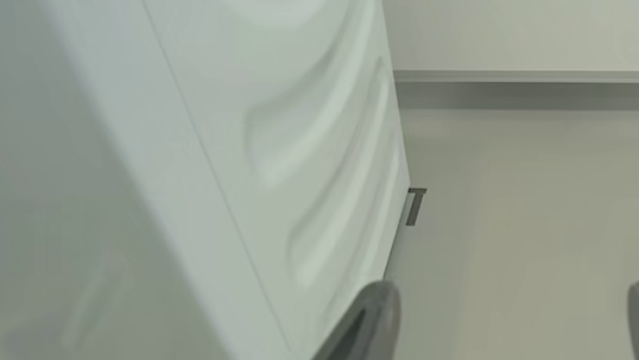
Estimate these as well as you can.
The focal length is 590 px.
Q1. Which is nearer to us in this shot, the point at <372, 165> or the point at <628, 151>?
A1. the point at <372, 165>

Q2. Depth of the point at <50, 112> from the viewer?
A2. 28.6 centimeters

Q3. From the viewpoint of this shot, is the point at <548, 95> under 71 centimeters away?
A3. no

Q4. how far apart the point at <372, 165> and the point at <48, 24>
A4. 42.0 centimeters

